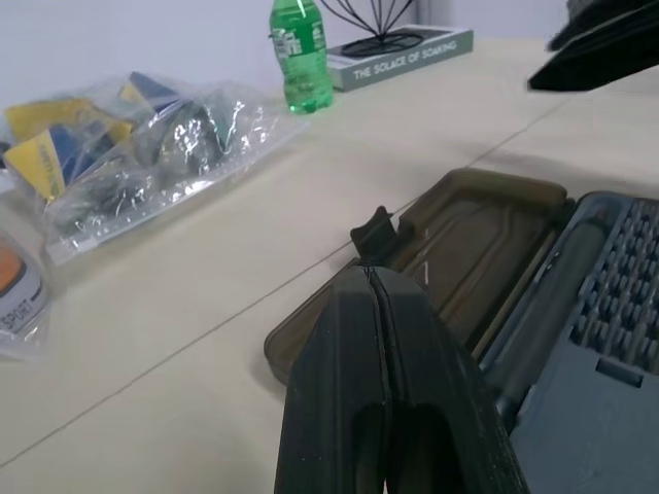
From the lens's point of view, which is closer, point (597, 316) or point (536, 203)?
point (597, 316)

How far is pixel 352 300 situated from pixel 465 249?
179 mm

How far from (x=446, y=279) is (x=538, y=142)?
21.0 cm

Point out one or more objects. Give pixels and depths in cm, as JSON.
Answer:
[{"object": "lid", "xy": [485, 236], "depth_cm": 24.4}]

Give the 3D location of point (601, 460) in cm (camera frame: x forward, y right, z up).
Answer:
(13.1, 9.0, -6.9)

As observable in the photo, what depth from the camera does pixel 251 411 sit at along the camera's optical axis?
182 mm

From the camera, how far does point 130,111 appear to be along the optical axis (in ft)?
1.203

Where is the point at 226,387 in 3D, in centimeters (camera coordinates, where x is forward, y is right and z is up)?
(19.6, -5.0, -6.7)

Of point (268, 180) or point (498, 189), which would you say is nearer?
point (498, 189)

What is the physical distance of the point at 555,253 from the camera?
207 mm

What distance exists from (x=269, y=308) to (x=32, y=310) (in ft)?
0.509

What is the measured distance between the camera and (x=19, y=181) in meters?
0.382

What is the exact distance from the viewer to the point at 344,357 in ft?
0.209

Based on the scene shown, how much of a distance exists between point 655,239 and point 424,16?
965mm

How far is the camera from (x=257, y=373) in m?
0.199

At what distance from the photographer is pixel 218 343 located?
0.723 ft

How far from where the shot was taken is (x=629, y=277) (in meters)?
0.185

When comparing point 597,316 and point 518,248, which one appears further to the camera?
point 518,248
